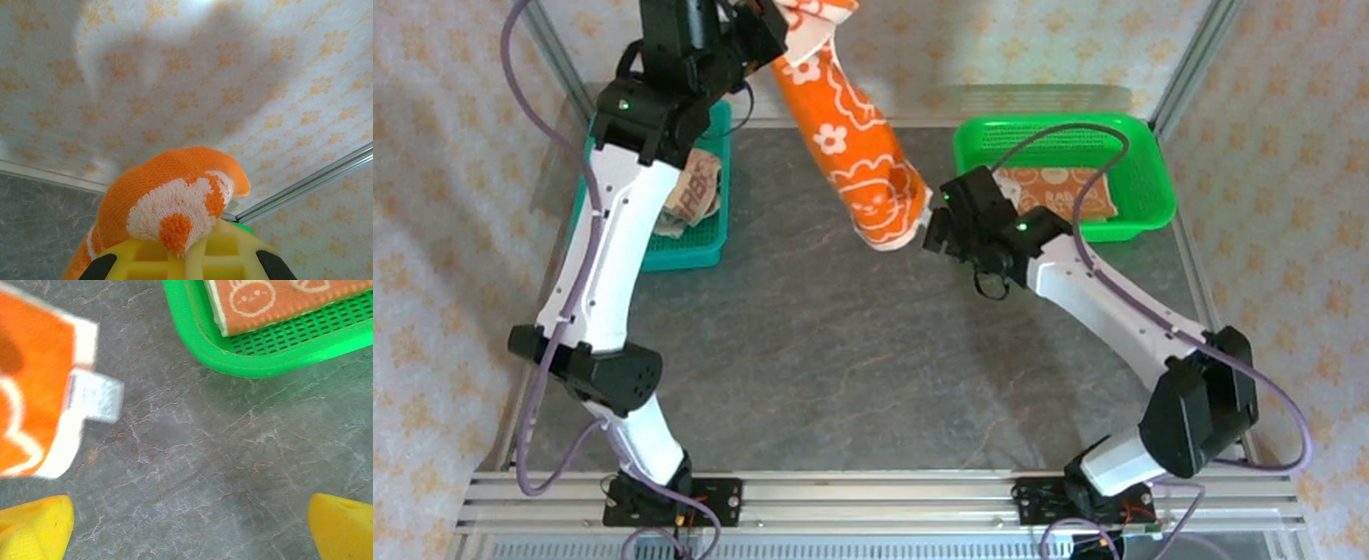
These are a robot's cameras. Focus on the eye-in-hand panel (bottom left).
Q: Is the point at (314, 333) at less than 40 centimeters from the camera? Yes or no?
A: yes
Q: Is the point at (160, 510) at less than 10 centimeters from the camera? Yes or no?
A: no
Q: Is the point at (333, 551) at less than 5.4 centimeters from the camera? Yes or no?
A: no
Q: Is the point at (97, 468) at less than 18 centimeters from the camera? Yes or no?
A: no
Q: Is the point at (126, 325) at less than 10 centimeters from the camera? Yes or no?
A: no
